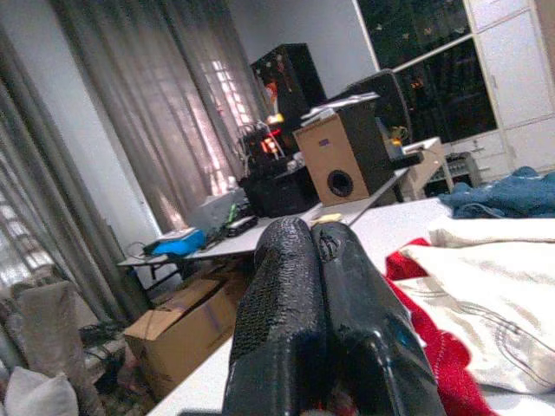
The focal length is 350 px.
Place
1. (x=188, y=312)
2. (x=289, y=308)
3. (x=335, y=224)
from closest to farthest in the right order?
(x=289, y=308) < (x=335, y=224) < (x=188, y=312)

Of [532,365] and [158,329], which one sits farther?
[158,329]

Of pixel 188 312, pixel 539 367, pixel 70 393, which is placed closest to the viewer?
pixel 539 367

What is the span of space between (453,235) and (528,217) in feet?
0.786

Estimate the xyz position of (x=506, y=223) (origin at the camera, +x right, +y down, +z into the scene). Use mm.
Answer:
(328, 16, 500)

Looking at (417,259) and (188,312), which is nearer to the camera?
(417,259)

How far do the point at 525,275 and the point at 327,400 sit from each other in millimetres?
453

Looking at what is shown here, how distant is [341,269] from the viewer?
0.070m

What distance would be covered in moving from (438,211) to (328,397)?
3.042ft

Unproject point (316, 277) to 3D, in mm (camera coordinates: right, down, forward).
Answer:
(8, 13, 70)

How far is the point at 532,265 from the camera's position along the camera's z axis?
41.5cm

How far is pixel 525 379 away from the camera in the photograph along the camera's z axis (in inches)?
14.33

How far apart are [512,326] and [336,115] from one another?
3.132 feet

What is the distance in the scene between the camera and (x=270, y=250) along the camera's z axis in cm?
7.8

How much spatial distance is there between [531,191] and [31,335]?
1427 millimetres

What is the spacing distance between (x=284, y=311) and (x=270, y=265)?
1.3 centimetres

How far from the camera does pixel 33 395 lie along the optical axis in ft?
3.225

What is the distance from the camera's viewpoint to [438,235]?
536mm

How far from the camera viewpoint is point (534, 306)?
380 mm

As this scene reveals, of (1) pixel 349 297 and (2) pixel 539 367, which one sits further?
(2) pixel 539 367

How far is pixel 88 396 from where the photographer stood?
104.1 cm

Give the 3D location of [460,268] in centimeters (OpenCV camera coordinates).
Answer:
(24.5, 7.6, 47.0)

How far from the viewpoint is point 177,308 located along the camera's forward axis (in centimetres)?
141.7
